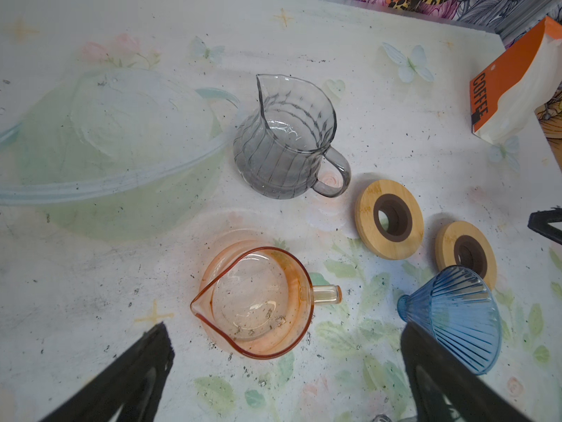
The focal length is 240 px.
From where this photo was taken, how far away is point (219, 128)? Approximately 11.7 inches.
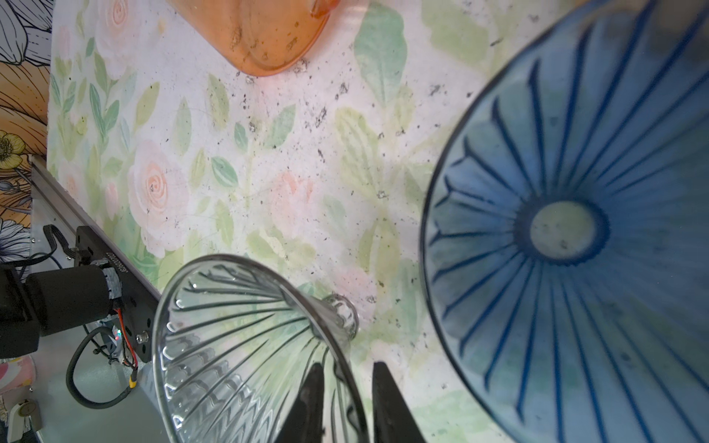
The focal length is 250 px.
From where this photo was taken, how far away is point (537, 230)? Approximately 4.4 inches.
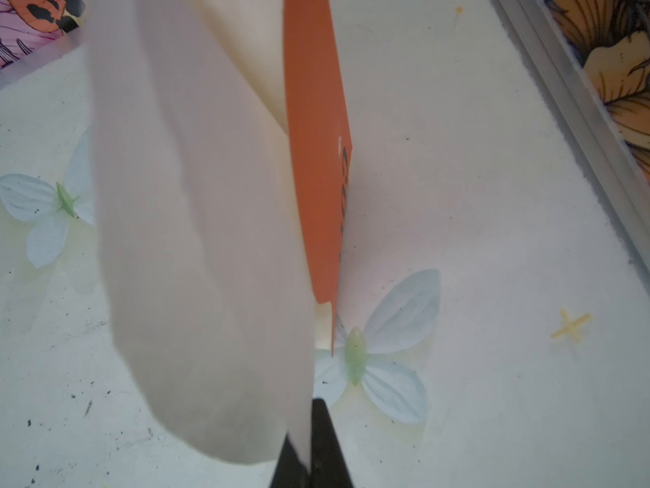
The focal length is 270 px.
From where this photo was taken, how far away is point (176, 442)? Approximately 6.6 inches.
